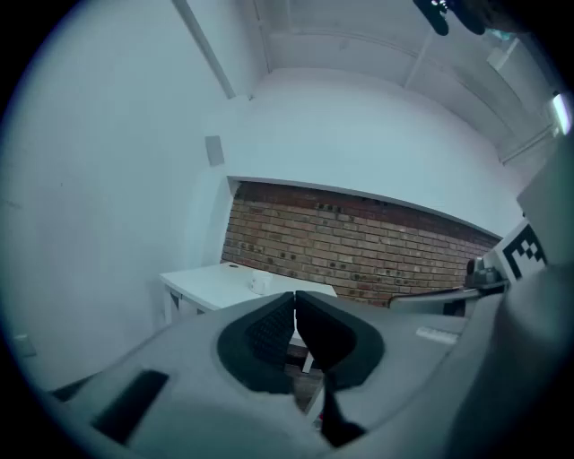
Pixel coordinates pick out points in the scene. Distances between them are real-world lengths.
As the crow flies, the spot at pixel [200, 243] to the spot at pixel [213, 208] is 269 mm.
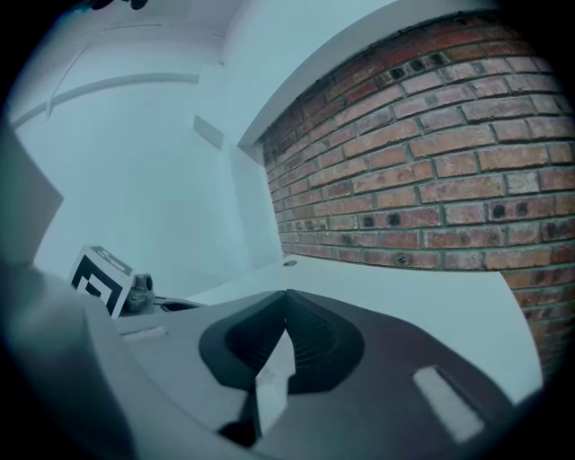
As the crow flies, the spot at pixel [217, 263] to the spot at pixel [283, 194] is 522 mm.
